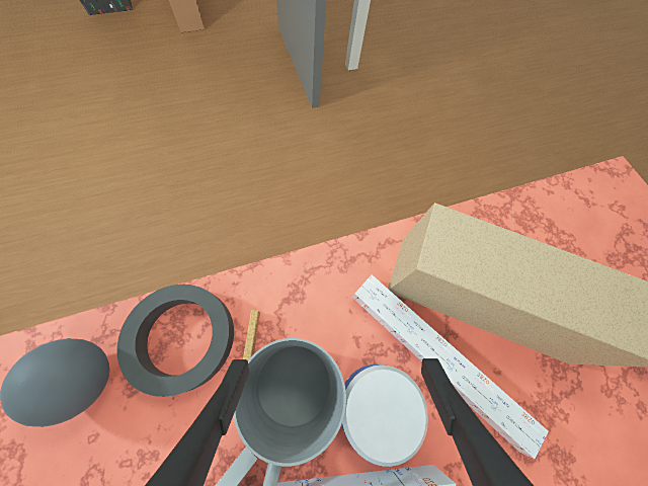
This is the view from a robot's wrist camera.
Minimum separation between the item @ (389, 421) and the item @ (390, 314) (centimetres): 2.8
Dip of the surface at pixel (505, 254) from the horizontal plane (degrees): 0
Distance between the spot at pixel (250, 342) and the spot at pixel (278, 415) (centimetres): 7.7
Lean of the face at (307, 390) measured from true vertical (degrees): 90
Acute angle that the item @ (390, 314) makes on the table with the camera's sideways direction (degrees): 43
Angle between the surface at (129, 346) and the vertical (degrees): 90
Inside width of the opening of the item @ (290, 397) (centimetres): 8.0
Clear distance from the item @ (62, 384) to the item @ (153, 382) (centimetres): 0.8
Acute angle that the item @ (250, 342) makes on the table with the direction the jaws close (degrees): 85
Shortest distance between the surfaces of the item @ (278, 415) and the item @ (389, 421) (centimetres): 1.0
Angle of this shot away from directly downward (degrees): 22
